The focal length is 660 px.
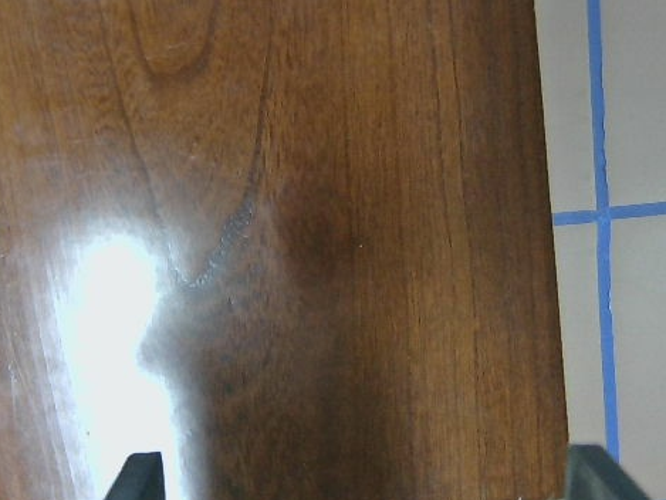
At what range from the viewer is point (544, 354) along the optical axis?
30.2cm

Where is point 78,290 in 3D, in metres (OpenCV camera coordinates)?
(-0.110, 0.018, 0.283)

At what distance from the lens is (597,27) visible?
0.497 metres

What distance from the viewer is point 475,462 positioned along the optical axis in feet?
1.003

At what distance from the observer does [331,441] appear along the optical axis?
0.300 meters

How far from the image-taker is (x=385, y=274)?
29.3 cm

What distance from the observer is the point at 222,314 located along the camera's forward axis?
11.40 inches

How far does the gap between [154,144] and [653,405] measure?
0.452m

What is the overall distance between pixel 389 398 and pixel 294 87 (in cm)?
14.4

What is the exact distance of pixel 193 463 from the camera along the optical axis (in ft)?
0.972

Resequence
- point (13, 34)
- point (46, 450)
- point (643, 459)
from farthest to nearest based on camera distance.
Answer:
point (643, 459), point (46, 450), point (13, 34)

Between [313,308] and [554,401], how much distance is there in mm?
118

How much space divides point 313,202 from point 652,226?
0.346m

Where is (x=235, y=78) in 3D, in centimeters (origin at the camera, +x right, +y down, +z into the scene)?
(-4.2, -7.3, 27.9)

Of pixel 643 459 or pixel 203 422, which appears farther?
pixel 643 459

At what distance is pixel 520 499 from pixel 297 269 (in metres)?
0.148

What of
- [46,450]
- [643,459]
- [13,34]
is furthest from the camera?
[643,459]

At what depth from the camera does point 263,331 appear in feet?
0.958

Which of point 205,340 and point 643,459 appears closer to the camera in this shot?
point 205,340

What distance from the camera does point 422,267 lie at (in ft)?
0.965

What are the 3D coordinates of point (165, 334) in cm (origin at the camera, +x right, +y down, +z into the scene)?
(-7.4, 3.7, 28.9)

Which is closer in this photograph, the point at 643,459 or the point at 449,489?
the point at 449,489

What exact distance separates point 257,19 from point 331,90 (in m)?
0.043
